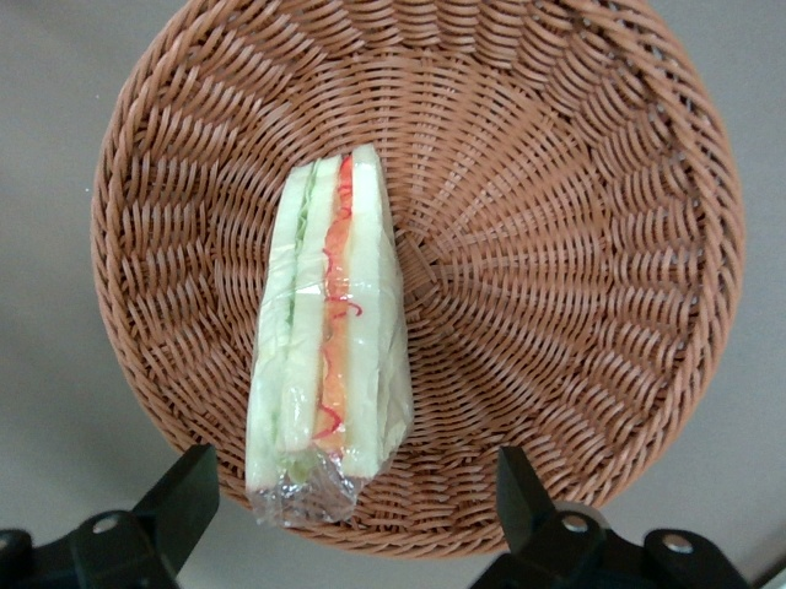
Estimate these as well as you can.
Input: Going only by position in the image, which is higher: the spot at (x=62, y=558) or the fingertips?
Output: the fingertips
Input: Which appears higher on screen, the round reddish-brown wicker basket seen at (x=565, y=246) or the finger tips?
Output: the round reddish-brown wicker basket seen at (x=565, y=246)
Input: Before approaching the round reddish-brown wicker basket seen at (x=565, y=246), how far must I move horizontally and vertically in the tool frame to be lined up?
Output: 9.8 cm to the right, 6.6 cm up
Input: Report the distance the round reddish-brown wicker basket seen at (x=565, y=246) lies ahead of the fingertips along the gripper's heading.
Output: 8.9 cm
